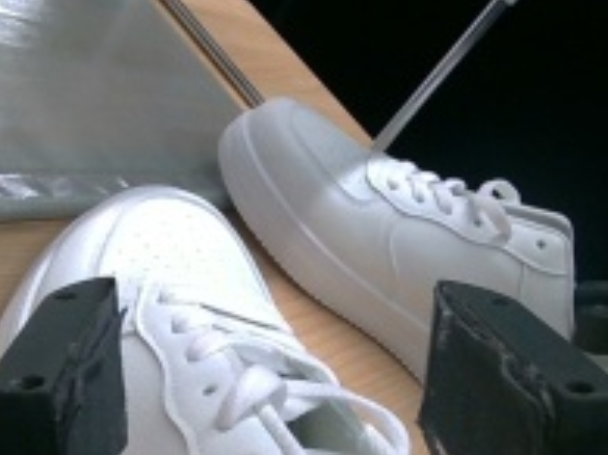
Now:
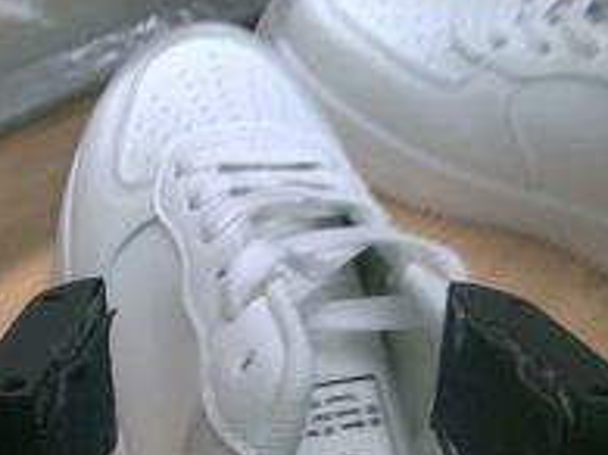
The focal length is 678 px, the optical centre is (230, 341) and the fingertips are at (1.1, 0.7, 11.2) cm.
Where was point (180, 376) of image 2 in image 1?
out of view
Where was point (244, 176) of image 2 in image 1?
[222, 319]
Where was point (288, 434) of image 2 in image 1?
out of view
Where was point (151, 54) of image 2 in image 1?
[136, 199]
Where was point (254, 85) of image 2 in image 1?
[222, 252]
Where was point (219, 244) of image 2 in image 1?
[205, 366]
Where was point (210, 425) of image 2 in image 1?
out of view
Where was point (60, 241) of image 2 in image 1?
[1, 335]
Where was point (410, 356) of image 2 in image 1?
out of view
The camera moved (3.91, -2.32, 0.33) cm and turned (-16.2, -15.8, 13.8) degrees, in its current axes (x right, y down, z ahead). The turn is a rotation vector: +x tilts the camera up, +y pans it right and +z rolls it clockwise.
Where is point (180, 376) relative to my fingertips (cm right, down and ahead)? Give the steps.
In image 1: out of view, so can't triangulate
Depth ≈ 15.1 cm
Right of the camera = (x − centre x) × depth ÷ focal length = (180 − 230) × 15.1 ÷ 678 = -1.1 cm
Down from the camera = (y − centre y) × depth ÷ focal length = (376 − 341) × 15.1 ÷ 678 = 0.8 cm
From the fingertips = (right, down, depth) − fingertips = (-1.1, 0.8, 15.1) − (1.1, 0.7, 11.2) = (-2.2, 0.1, 3.9) cm
If I closed now, would that point be between the fingertips? no
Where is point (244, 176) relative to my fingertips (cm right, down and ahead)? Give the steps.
In image 1: (222, 319)
Lens distortion: small
With the camera's turn undone = (222, 319) rotated by (16.2, 15.8, -13.8) degrees = (387, 95)
Shift in x = 387 − 244 = 143 px
Pixels from centre = 387 − 230 = 157 px
Depth = (focal length × move right − pixels from centre × move ahead) ÷ shift = (678 × 3.91 − 157 × 0.33) ÷ 143 = (2650.98 − 51.81) ÷ 143 = 2599.17 ÷ 143 = 18.2 cm
Right of the camera = (x − centre x) × depth ÷ focal length = (244 − 230) × 18.2 ÷ 678 = 0.4 cm
Down from the camera = (y − centre y) × depth ÷ focal length = (176 − 341) × 18.2 ÷ 678 = -4.4 cm
From the fingertips = (right, down, depth) − fingertips = (0.4, -4.4, 18.2) − (1.1, 0.7, 11.2) = (-0.7, -5.1, 7.0) cm
If I closed now, would that point be between the fingertips? no
